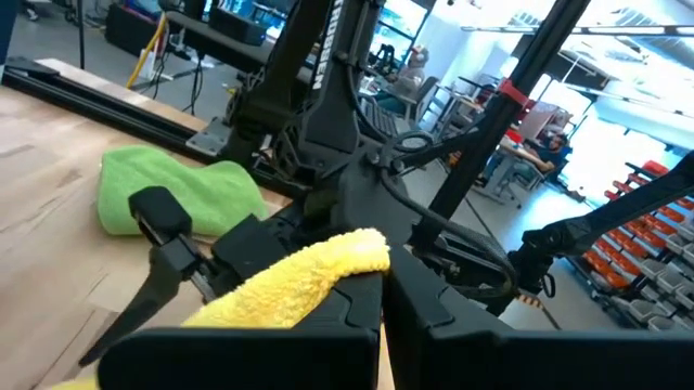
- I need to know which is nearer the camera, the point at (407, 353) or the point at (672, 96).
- The point at (407, 353).
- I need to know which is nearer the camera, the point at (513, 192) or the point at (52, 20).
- The point at (52, 20).
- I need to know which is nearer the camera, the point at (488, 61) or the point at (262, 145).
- The point at (262, 145).
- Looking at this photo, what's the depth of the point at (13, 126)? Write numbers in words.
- Forty-five centimetres.
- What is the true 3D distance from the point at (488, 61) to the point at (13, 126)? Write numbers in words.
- Four hundred fifty centimetres.
